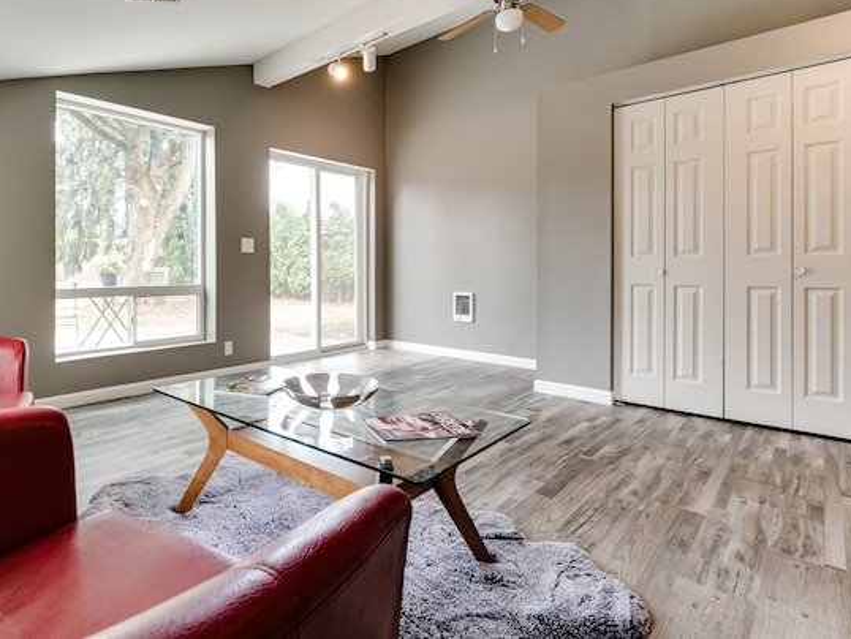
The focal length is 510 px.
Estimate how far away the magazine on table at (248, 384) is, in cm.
228.8
